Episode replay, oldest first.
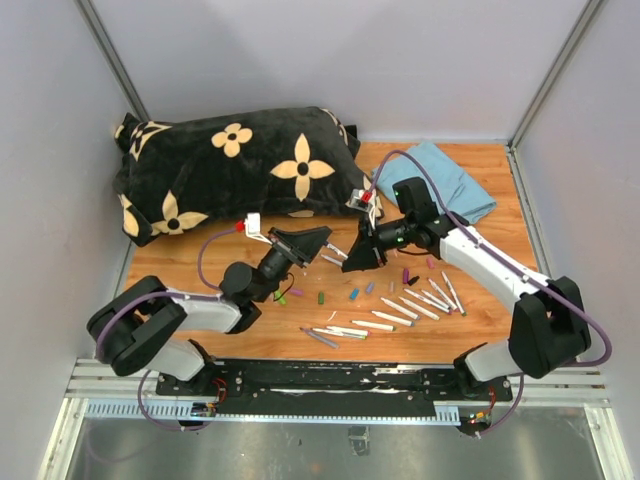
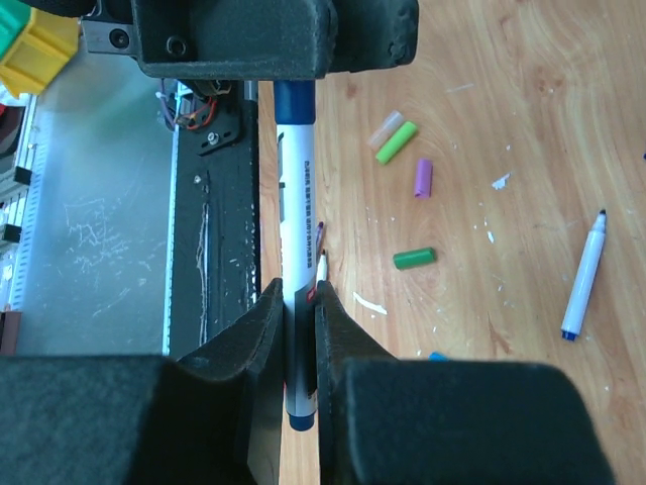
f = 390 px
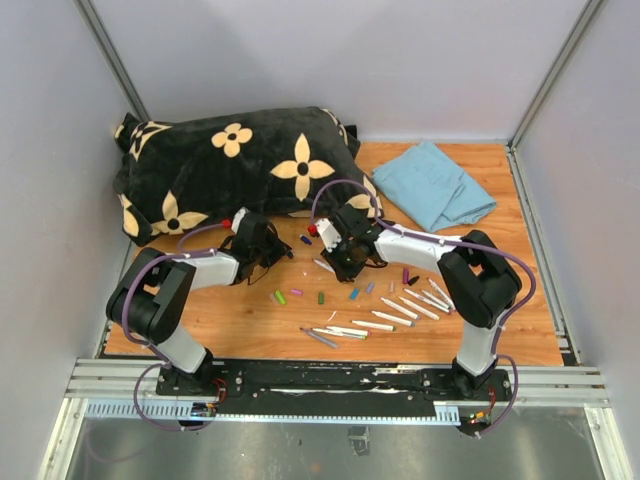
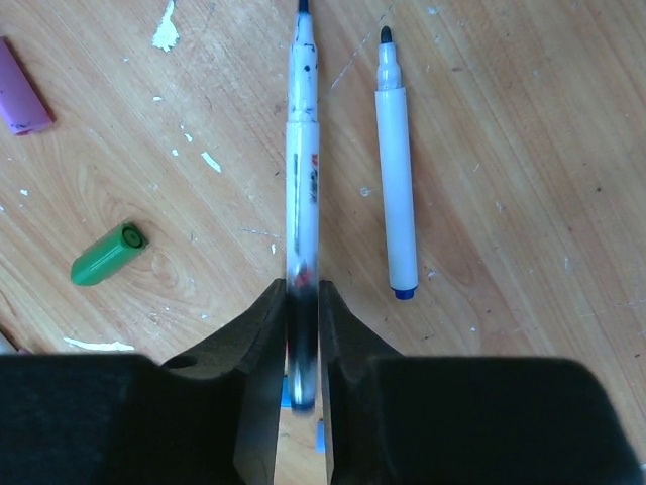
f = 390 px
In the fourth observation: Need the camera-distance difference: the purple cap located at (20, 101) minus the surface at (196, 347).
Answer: roughly 4.3 centimetres
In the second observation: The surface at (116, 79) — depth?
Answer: roughly 63.2 centimetres
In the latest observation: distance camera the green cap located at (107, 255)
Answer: roughly 14.5 centimetres
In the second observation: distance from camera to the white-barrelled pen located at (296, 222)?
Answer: roughly 10.8 centimetres
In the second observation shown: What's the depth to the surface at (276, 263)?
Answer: roughly 38.0 centimetres
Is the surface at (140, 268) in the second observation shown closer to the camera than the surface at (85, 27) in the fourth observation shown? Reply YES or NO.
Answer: NO
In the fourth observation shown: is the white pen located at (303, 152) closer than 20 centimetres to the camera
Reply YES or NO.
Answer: YES
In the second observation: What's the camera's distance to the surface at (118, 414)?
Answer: roughly 3.1 centimetres
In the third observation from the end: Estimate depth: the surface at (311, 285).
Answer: roughly 11.5 centimetres
